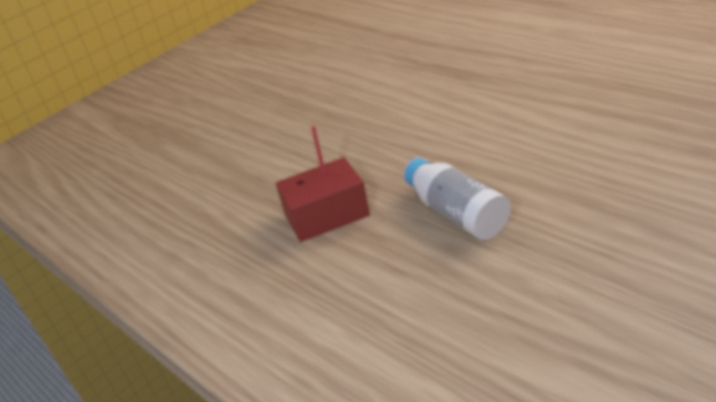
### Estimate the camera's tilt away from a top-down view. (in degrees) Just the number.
54

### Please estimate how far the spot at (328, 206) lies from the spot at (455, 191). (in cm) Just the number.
12.6

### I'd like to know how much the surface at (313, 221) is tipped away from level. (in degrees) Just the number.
90

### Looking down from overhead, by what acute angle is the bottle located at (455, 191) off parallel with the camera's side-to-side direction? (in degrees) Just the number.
54

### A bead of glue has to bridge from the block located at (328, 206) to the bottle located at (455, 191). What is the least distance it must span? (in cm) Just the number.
4.5

